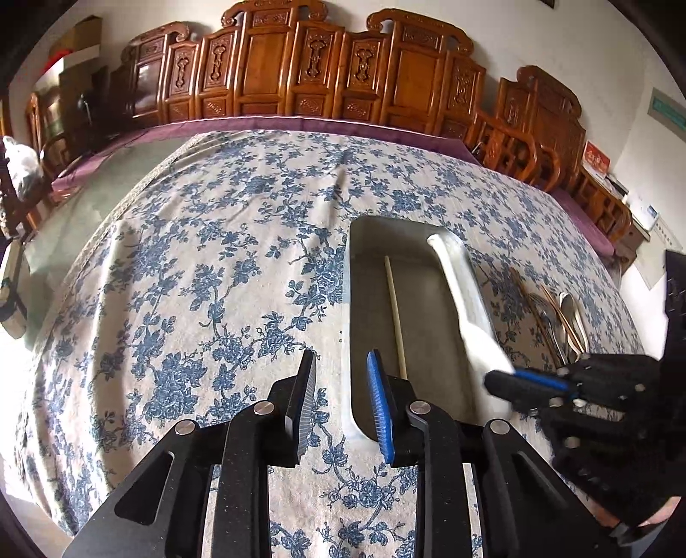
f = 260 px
nearer of the surface at (383, 267) and the single pale chopstick located at (397, 318) = single pale chopstick located at (397, 318)
distance from camera to the spoon located at (452, 284) (centimeters) = 24.8
the grey metal tray located at (365, 266) z-depth (centimeters) = 28.4
the surface at (481, 380) camera range (centimeters) = 19.2
camera range to the surface at (192, 97) (centimeters) = 90.2
the surface at (412, 428) compared to the surface at (545, 179), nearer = surface at (412, 428)
the surface at (400, 149) camera distance (centimeters) = 55.0
the single pale chopstick located at (397, 318) to the surface at (481, 380) straight line (centimeters) = 9.9
